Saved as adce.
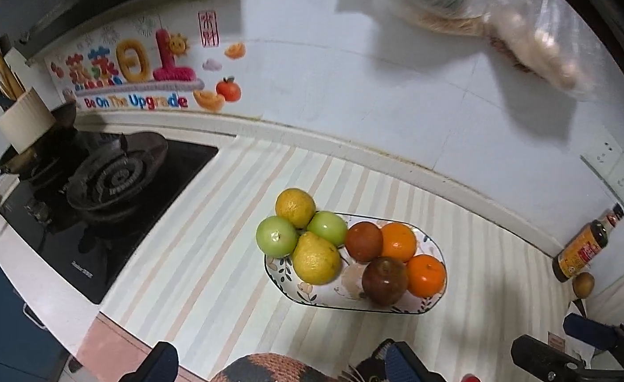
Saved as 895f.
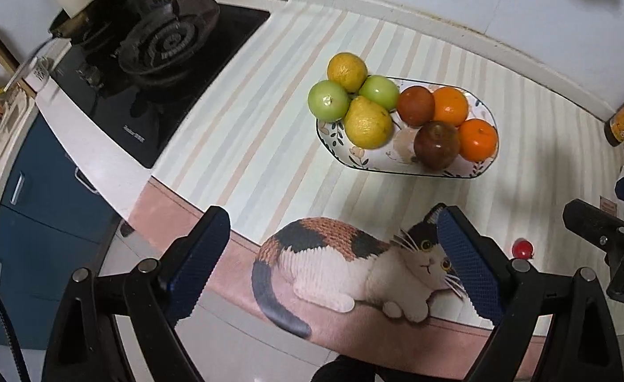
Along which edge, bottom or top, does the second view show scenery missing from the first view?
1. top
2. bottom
2
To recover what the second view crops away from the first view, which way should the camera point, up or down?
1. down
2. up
2
